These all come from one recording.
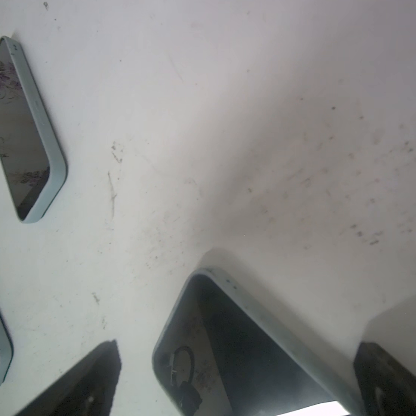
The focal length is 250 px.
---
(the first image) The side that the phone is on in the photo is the left.
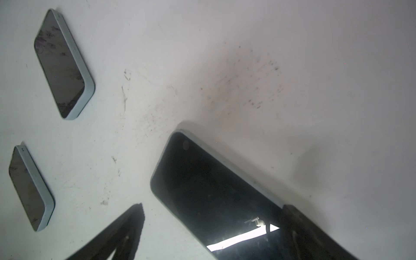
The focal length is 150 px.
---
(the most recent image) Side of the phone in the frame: left.
